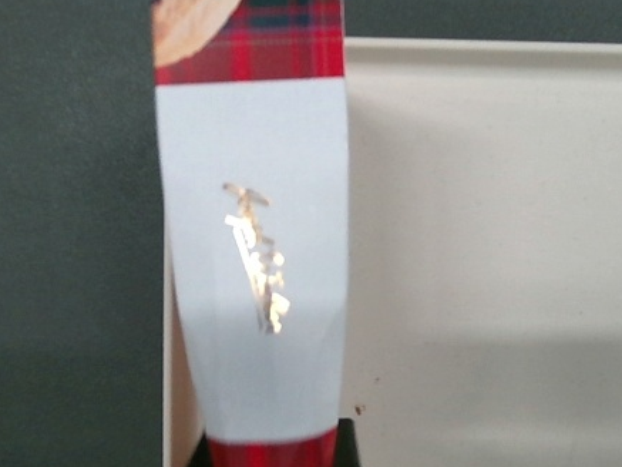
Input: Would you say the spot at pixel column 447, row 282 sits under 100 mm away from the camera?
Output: No.
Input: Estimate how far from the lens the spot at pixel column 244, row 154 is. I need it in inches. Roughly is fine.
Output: 4 in.
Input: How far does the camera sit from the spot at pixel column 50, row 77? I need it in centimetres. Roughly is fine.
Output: 20 cm.
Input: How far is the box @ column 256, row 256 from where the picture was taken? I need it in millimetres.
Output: 104 mm.
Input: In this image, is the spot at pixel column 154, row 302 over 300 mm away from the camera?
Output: No.
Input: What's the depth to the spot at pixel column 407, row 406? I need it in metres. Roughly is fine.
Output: 0.20 m.
